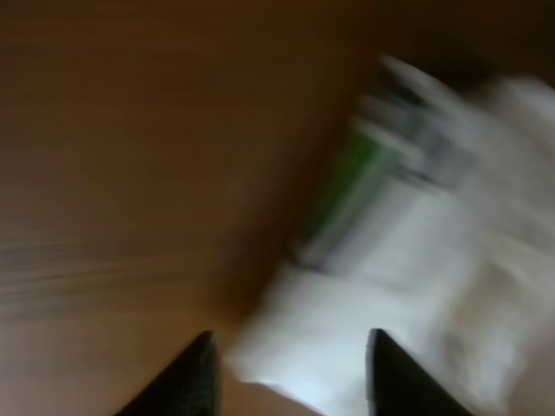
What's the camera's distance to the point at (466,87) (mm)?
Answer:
About 232 millimetres
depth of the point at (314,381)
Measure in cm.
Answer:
About 26.4 centimetres
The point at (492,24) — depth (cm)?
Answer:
About 22.0 centimetres
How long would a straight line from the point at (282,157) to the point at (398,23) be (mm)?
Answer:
About 97 millimetres
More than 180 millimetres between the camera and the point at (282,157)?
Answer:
Yes
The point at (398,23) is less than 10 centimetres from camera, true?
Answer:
No
